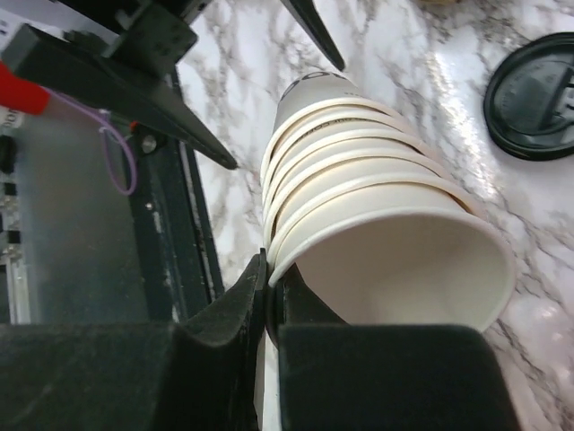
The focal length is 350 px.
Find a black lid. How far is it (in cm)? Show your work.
Location: (529, 99)
Endpoints: (528, 44), (528, 159)
Span in pixels = 159 - 44 = 115 px
Actual span ~ 9.2 cm
Distance from the camera = focal length * actual span / span in pixels = 350 * 9.2 / 115 = 28.0 cm
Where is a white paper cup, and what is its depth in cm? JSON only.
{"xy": [415, 260], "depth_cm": 16.0}
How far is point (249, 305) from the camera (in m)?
0.091
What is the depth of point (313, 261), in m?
0.163
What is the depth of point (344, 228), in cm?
10.4
